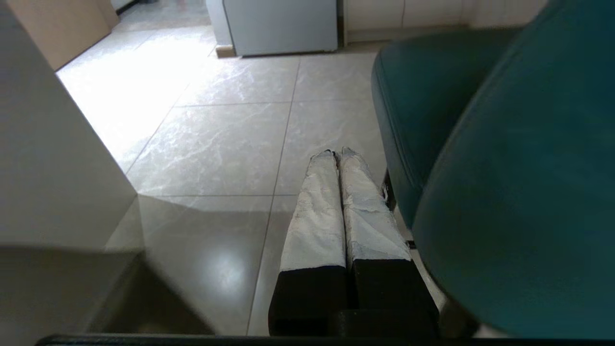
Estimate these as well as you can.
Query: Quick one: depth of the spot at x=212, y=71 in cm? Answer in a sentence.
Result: By my estimate, the spot at x=212, y=71 is 183.6 centimeters from the camera.
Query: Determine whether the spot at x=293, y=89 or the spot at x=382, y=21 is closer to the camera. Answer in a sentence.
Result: Between the spot at x=382, y=21 and the spot at x=293, y=89, the nearer to the camera turns out to be the spot at x=293, y=89.
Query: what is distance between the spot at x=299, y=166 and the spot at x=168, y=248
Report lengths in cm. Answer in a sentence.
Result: The distance separating the spot at x=299, y=166 and the spot at x=168, y=248 is roughly 52.7 centimeters.
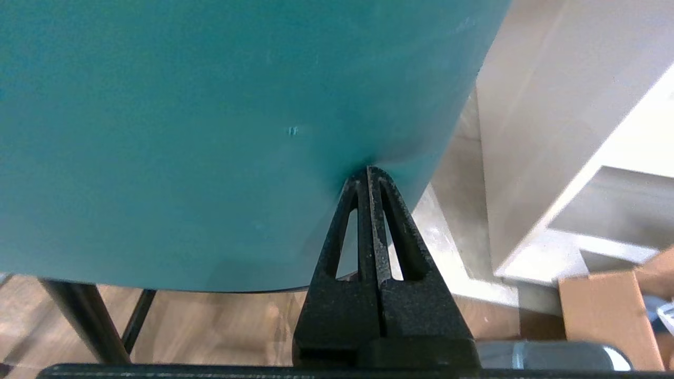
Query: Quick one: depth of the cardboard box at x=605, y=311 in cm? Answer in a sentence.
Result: By my estimate, the cardboard box at x=605, y=311 is 62.9 centimeters from the camera.
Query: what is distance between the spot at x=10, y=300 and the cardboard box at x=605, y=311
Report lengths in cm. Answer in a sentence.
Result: The distance separating the spot at x=10, y=300 and the cardboard box at x=605, y=311 is roughly 126.8 centimeters.
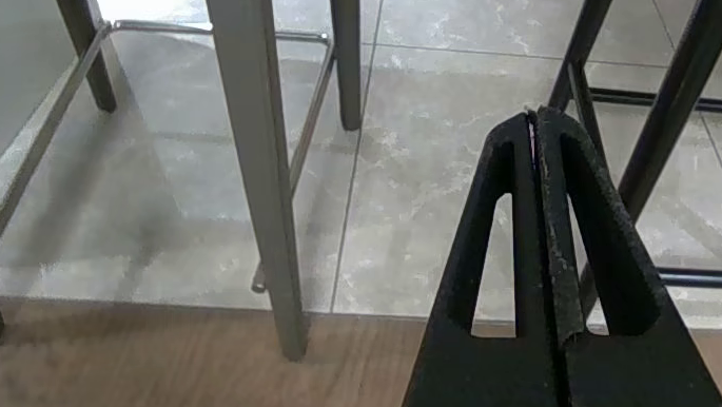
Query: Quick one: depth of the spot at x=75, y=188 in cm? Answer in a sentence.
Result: By my estimate, the spot at x=75, y=188 is 105.3 centimeters from the camera.
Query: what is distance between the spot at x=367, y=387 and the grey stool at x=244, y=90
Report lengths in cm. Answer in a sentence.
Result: The distance separating the spot at x=367, y=387 and the grey stool at x=244, y=90 is roughly 41.5 centimeters.
